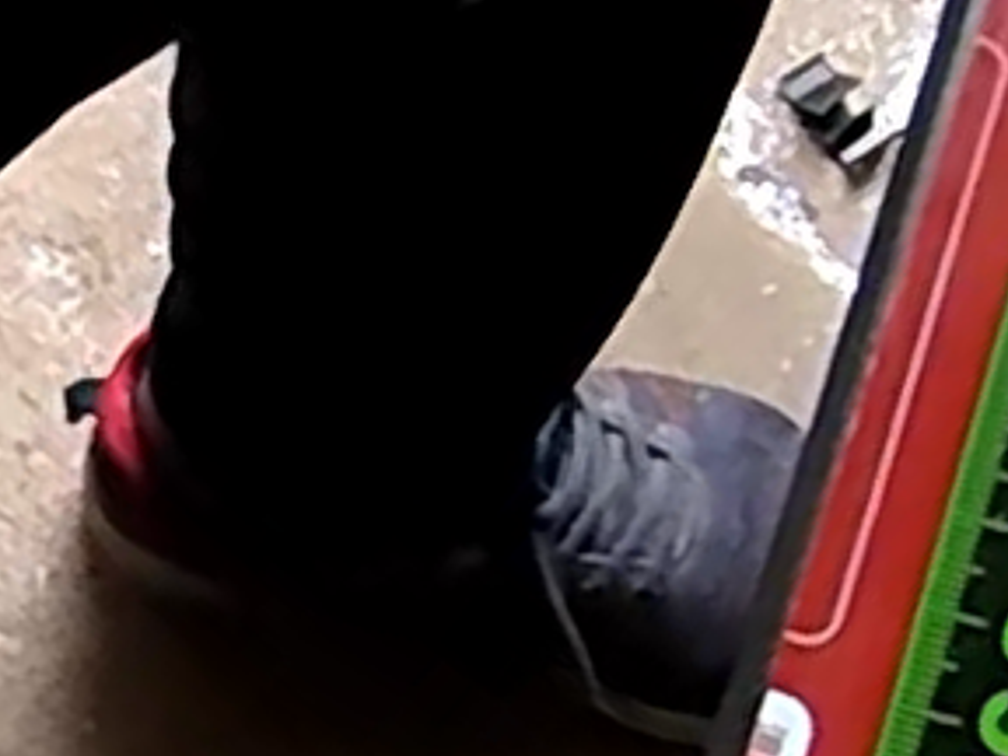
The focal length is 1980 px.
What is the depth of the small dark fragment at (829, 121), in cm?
72.7
